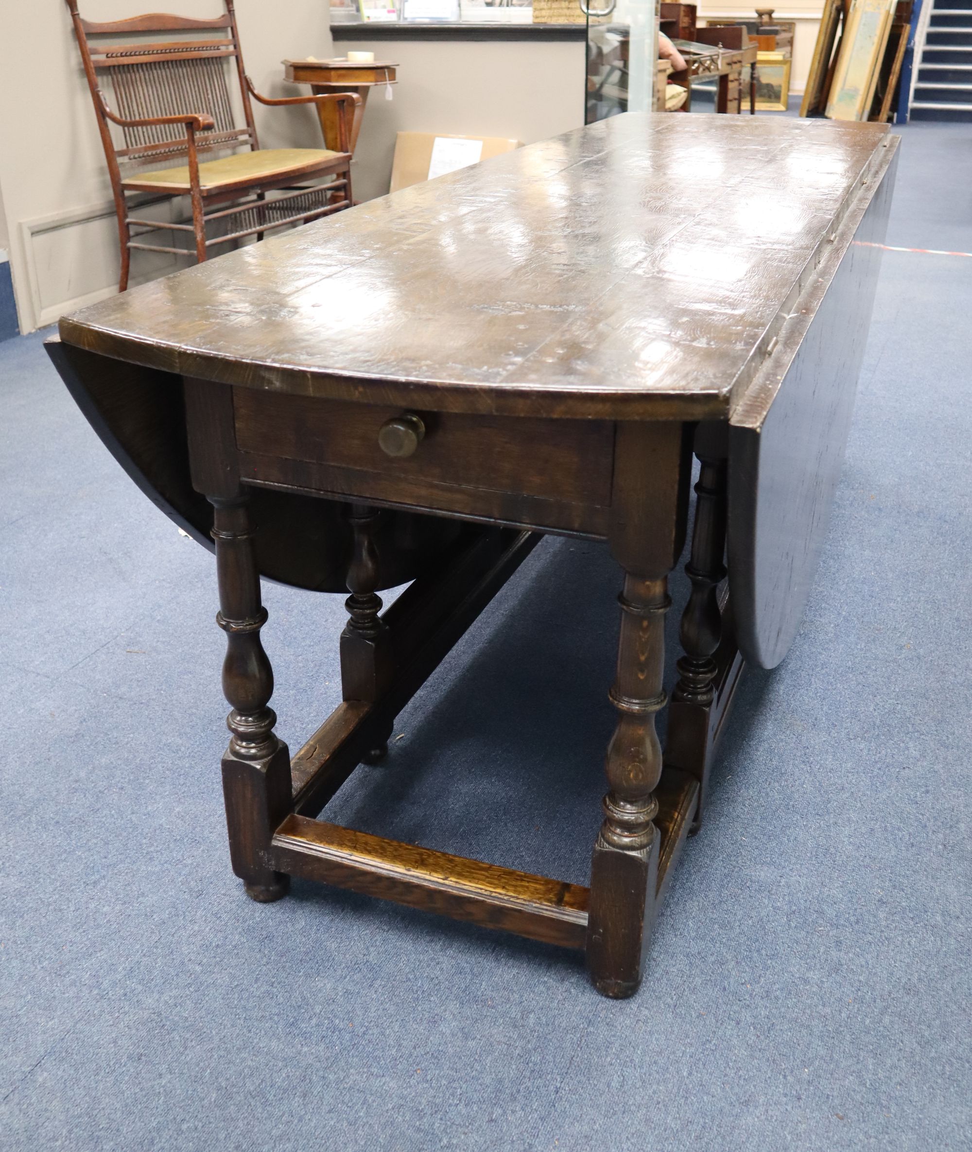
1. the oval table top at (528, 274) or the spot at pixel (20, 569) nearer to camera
The oval table top at (528, 274)
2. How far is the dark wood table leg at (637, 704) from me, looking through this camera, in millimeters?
2230mm
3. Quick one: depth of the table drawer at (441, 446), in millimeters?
2130mm
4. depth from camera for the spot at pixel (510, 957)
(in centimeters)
243.4cm
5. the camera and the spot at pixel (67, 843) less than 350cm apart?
Yes
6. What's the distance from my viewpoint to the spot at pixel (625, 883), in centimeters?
229.9cm
